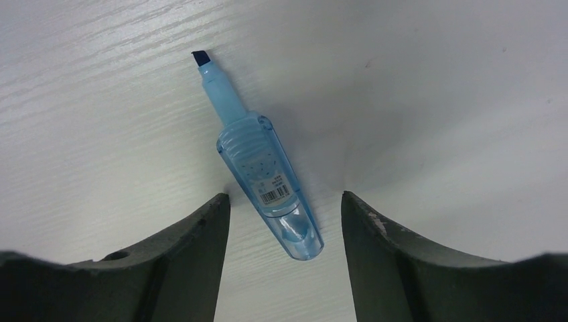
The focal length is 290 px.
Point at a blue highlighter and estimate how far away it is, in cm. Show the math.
Position in the image: (268, 181)
Edge pixels: (204, 50), (302, 260)
Apparent size = sqrt((302 - 204)**2 + (260 - 50)**2) = 232 px
Real size ~ 11.5 cm
Depth = focal length * real size / apparent size = 290 * 11.5 / 232 = 14.4 cm
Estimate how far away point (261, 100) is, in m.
0.130
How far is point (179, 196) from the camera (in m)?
0.147
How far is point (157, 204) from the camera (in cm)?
14.8
